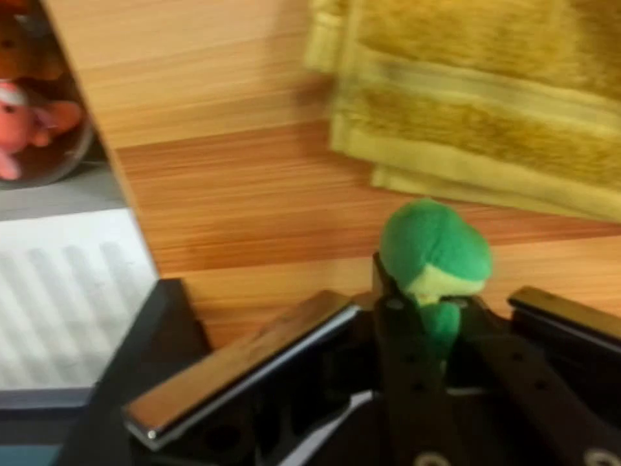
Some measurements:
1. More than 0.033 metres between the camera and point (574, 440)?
yes
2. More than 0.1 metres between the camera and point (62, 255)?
yes
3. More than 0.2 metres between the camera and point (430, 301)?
no
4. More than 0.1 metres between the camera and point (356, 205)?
yes
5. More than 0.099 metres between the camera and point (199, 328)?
yes
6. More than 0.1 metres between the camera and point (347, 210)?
yes
